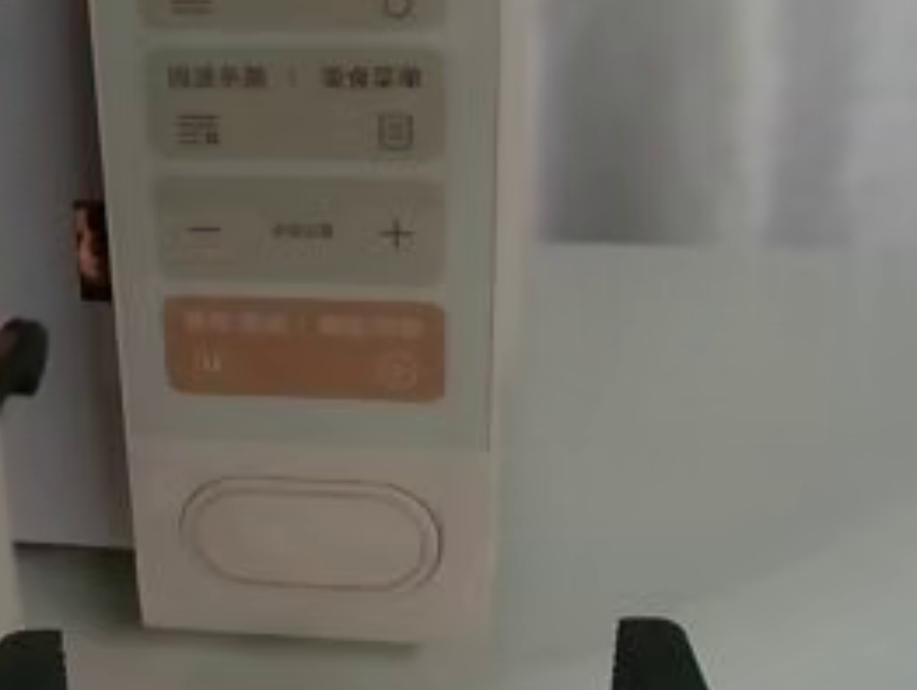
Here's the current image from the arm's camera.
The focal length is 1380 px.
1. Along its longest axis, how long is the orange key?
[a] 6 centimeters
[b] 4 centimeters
[a] 6 centimeters
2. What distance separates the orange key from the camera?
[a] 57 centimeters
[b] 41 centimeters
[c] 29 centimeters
[c] 29 centimeters
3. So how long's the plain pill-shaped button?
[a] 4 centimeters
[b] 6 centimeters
[b] 6 centimeters
